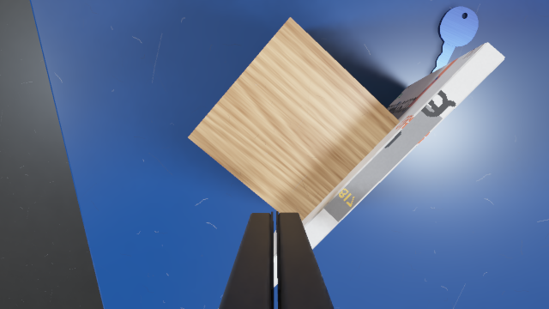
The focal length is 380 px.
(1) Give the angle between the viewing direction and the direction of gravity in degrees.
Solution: ~15°
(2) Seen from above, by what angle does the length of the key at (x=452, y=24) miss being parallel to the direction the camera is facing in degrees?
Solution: ~16°
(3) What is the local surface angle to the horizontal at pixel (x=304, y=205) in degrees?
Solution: ~0°
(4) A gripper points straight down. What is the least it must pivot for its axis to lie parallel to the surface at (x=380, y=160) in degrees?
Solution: ~75°
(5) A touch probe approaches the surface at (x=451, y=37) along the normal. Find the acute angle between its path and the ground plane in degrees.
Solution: ~90°
